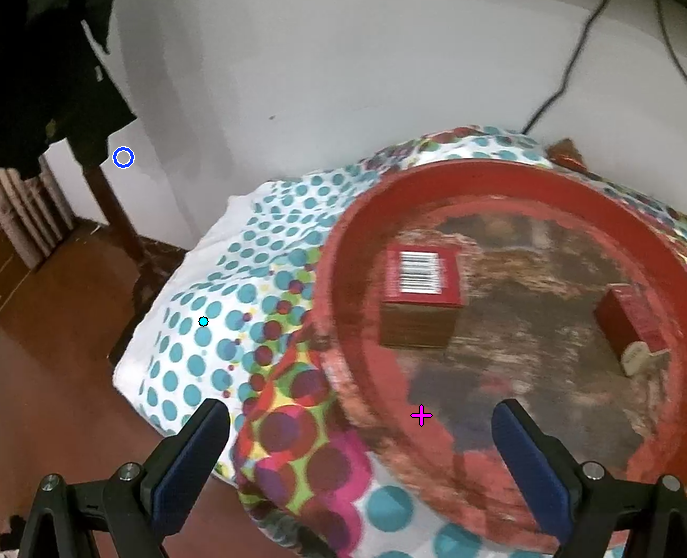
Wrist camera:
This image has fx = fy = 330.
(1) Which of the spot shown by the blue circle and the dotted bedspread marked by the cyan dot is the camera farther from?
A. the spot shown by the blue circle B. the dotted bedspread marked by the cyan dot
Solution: A
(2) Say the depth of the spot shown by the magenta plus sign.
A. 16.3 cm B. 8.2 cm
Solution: A
